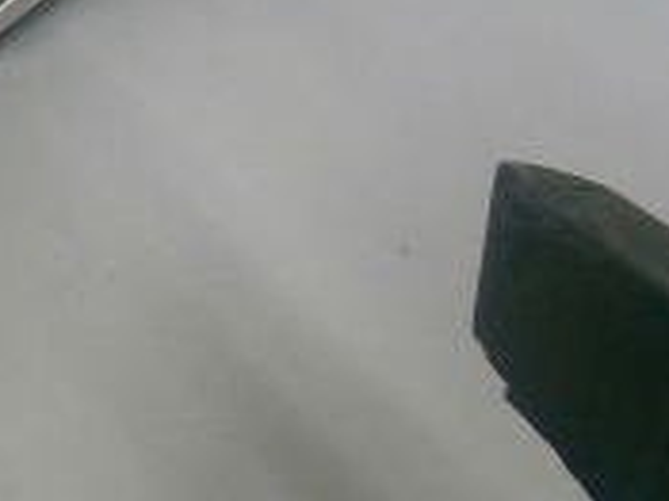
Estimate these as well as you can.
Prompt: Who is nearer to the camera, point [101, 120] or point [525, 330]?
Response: That would be point [525, 330].

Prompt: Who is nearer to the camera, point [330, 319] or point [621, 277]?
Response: That would be point [621, 277].

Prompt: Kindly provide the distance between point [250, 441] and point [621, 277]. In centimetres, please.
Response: Around 8.9 cm, point to point.

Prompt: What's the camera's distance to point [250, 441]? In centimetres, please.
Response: It's about 15.6 cm away.

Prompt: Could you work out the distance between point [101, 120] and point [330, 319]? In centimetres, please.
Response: Just about 7.4 cm.

